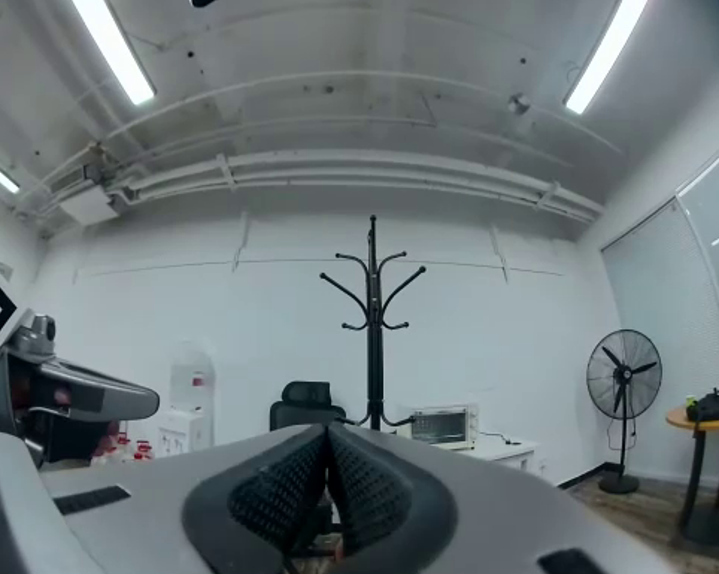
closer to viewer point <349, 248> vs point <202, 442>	point <202, 442>
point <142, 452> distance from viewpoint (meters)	1.05
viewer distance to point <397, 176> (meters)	1.92
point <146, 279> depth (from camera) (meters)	1.77
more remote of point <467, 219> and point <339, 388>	point <467, 219>
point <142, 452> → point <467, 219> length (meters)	3.86
